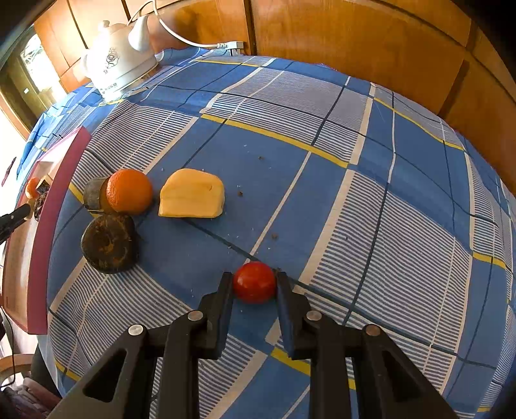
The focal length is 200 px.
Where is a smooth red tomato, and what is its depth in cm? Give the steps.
Pixel: (255, 279)
Opposite edges: (233, 282), (275, 282)
Size in the image = 275 - 233 = 42 px
Physical size ≈ 2.5 cm
Distance = focal length · physical size / size in the image = 200 · 2.5 / 42 = 11.9 cm
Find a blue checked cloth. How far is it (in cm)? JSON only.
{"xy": [389, 220], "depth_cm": 13.4}
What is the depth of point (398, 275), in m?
0.12
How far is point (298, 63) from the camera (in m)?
0.24
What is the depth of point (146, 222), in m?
0.15
